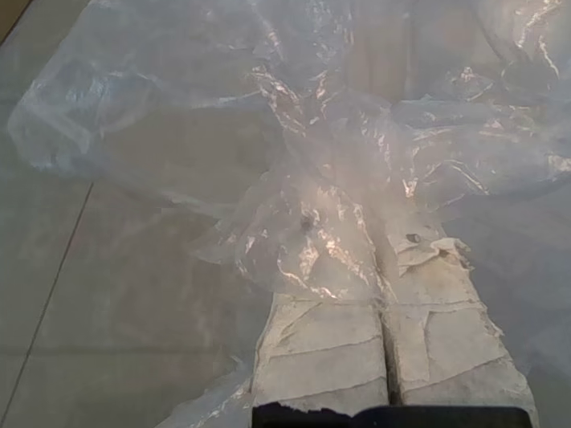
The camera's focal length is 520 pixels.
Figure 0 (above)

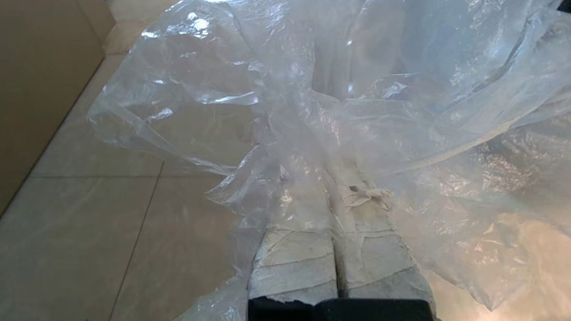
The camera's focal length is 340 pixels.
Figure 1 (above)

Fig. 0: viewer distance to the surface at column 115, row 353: 83 cm
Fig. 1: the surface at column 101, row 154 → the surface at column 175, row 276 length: 49 cm
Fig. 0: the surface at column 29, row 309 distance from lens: 89 cm
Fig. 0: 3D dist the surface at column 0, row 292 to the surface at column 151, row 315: 28 cm
